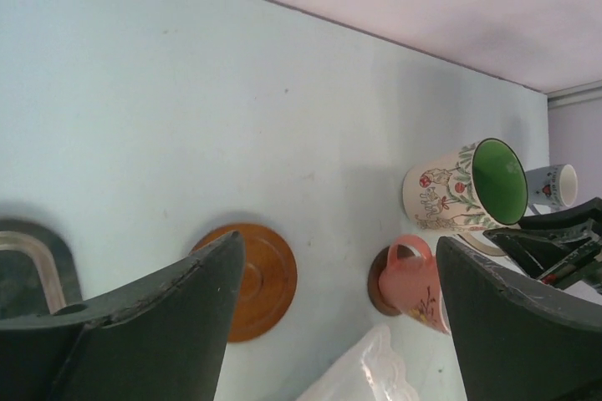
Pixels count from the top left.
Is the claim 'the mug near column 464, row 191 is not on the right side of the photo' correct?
no

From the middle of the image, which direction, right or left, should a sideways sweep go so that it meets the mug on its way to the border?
right

